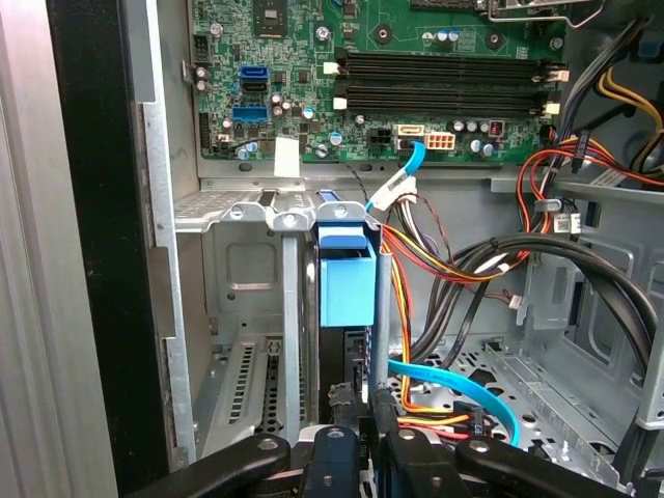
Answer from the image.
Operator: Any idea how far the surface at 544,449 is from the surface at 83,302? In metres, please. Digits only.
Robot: 0.322
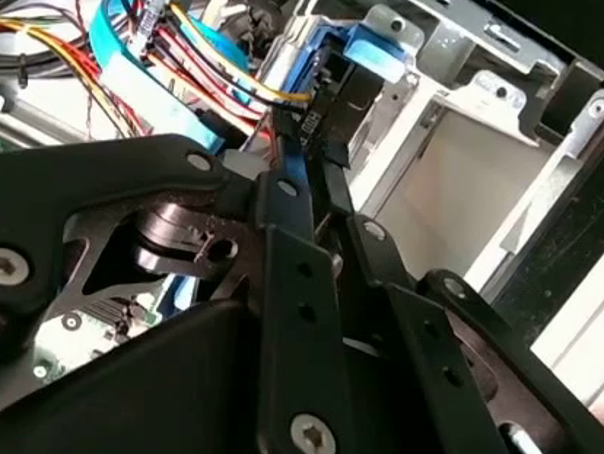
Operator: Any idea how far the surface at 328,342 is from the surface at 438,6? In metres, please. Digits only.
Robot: 0.103
